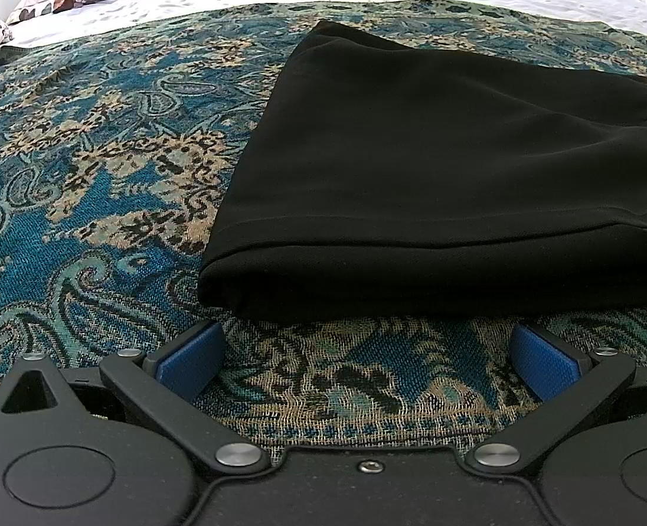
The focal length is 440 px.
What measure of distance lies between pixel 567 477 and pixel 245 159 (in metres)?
0.188

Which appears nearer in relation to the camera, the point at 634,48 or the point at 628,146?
the point at 628,146

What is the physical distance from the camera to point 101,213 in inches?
8.09

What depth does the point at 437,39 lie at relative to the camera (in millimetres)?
407

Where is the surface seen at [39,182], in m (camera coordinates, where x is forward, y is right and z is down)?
(0.231, -0.178, -0.044)

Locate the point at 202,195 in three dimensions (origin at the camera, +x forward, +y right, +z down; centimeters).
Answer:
(21.2, -6.0, -3.2)

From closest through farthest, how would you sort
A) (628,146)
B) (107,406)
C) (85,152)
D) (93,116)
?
(107,406) < (628,146) < (85,152) < (93,116)

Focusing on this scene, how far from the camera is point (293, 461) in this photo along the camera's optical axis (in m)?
0.062

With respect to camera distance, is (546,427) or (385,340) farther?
(385,340)

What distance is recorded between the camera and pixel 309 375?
0.137 m

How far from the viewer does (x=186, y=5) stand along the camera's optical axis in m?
0.642

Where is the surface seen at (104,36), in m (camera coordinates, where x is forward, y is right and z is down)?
(0.522, -0.326, -0.314)

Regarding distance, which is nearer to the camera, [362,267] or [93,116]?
[362,267]

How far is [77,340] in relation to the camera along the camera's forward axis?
14.8 cm

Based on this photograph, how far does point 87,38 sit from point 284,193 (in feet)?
1.875

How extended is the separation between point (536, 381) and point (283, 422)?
0.244 feet

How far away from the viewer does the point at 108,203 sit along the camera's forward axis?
213mm

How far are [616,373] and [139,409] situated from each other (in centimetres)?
9.4

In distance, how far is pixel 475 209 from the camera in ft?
0.549

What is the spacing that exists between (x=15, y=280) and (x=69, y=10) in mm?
1068

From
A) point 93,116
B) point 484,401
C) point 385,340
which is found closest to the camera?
point 484,401

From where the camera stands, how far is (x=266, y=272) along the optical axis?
0.145 meters

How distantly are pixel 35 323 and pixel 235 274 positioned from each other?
9.3 cm
